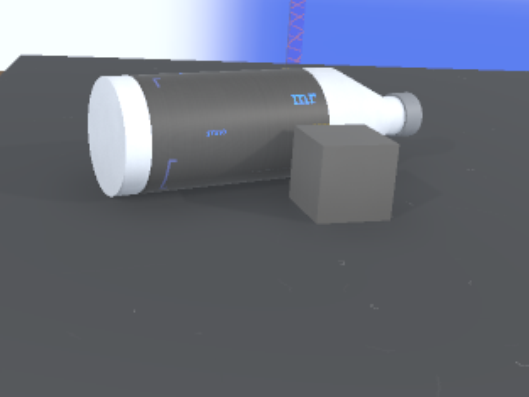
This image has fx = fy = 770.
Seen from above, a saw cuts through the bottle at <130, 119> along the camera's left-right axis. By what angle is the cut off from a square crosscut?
Around 59 deg.
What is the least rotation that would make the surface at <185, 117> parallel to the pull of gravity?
Around 29 deg.
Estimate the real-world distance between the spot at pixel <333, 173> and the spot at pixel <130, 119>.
Around 11.3 cm.
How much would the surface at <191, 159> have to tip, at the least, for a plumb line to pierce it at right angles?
Around 77 deg.
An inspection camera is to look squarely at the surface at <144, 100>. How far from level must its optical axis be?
Around 49 deg.
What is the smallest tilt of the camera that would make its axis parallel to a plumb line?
Around 71 deg.
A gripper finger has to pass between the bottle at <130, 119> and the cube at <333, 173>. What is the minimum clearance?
Around 0.5 cm.
